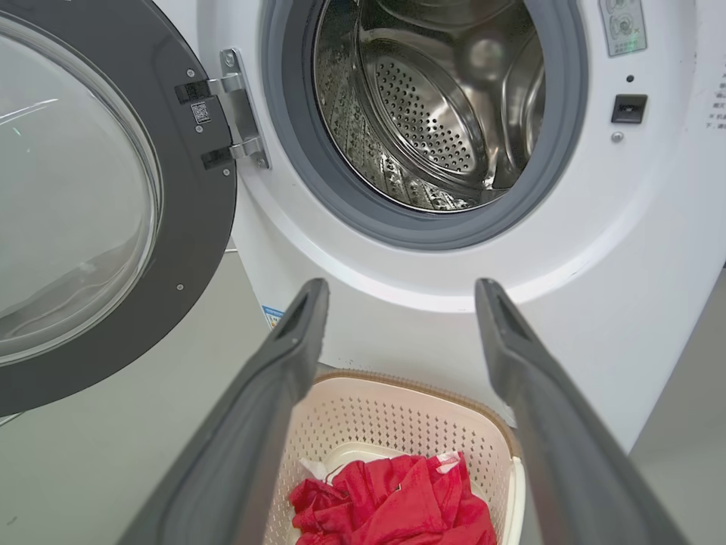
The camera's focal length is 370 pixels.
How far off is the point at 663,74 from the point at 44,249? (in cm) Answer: As the crow flies, the point at 44,249 to the point at 663,74 is 55.1 cm.
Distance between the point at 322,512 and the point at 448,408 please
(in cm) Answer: The point at 322,512 and the point at 448,408 sit about 21.1 cm from each other.
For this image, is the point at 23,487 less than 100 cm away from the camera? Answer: Yes
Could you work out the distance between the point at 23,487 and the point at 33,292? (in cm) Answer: The point at 33,292 lies at a distance from the point at 23,487 of about 52.0 cm.
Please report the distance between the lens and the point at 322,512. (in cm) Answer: The range from the camera to the point at 322,512 is 49.0 cm.
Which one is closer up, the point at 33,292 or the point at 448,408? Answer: Looking at the point at 33,292 and the point at 448,408, the camera sits closer to the point at 33,292.
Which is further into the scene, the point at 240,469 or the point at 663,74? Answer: Looking at the point at 240,469 and the point at 663,74, the one further back is the point at 663,74.
